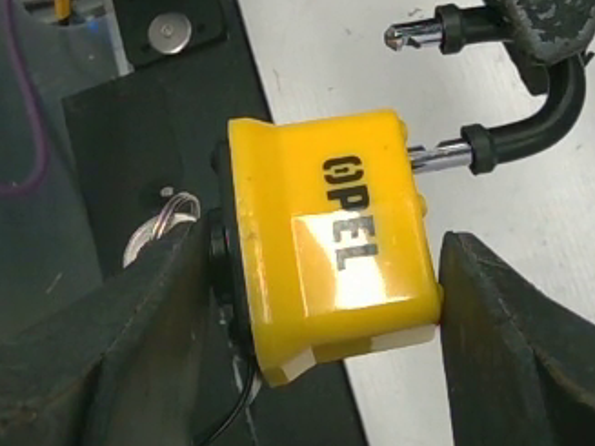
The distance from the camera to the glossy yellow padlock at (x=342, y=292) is 13.5 centimetres.
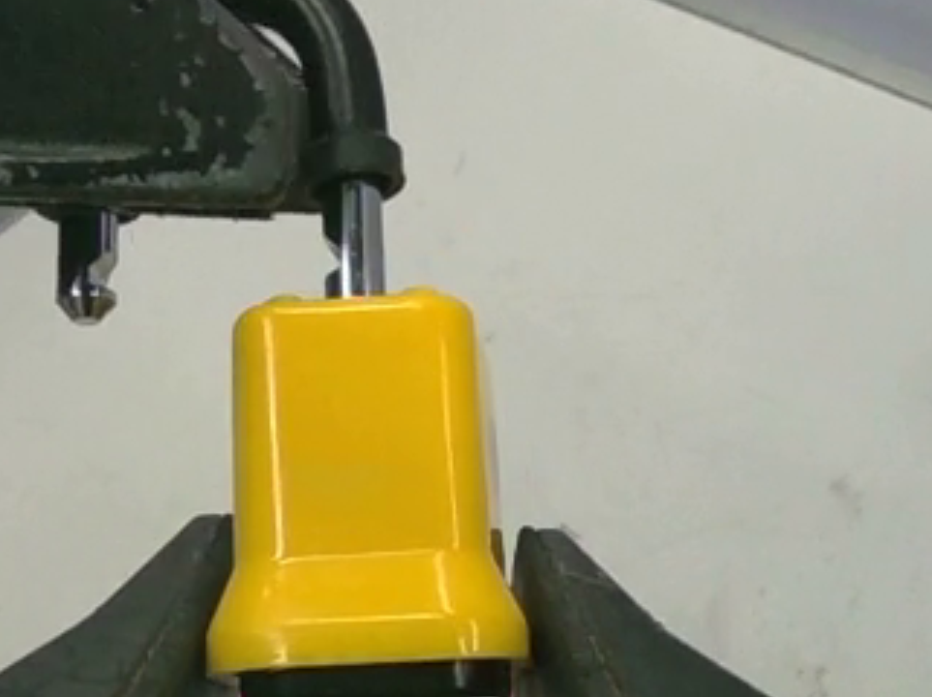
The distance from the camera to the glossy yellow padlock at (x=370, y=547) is 11.2 centimetres.
